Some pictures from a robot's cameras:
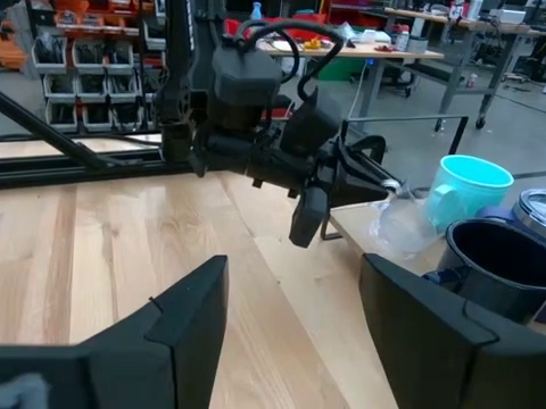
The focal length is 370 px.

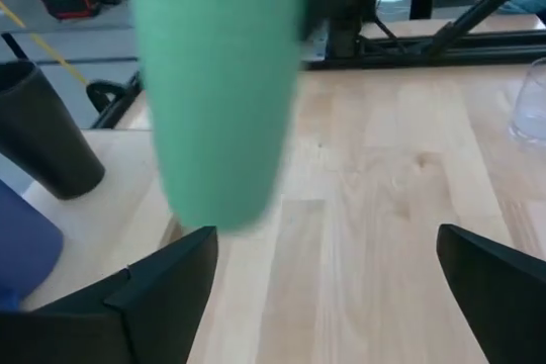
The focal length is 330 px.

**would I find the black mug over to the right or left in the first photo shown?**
right

